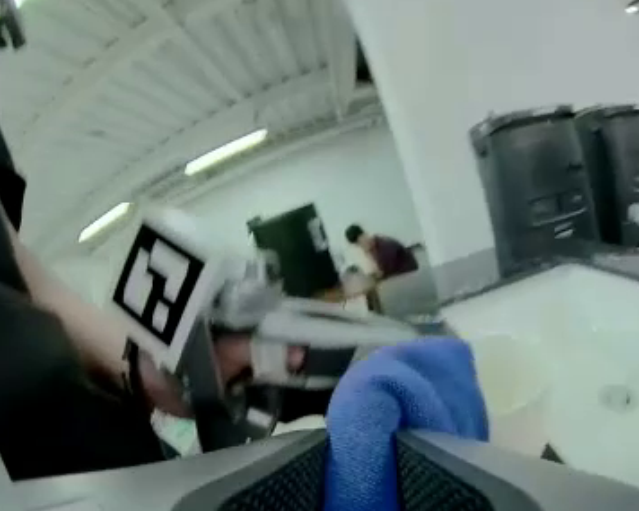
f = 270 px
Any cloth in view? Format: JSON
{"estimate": true}
